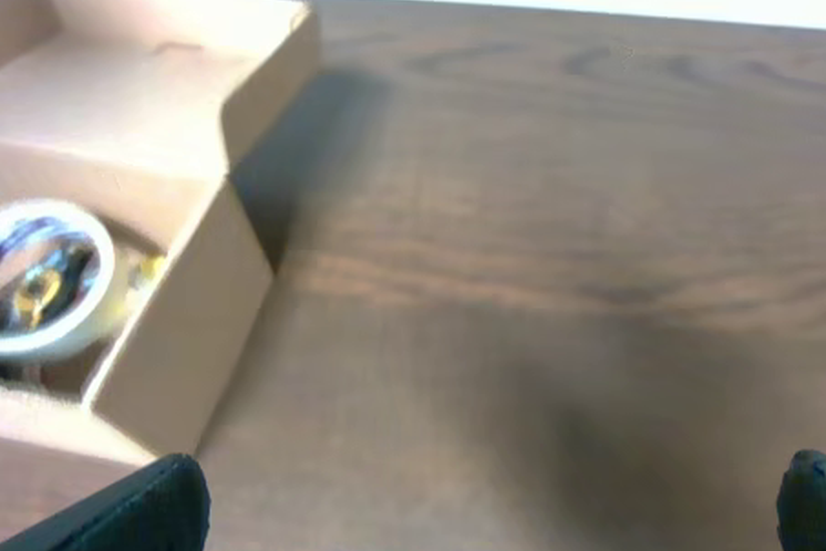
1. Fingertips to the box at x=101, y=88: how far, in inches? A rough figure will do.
15 in
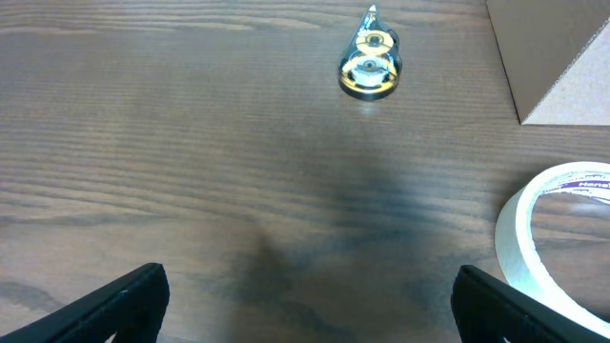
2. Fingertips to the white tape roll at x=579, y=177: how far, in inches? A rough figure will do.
7 in
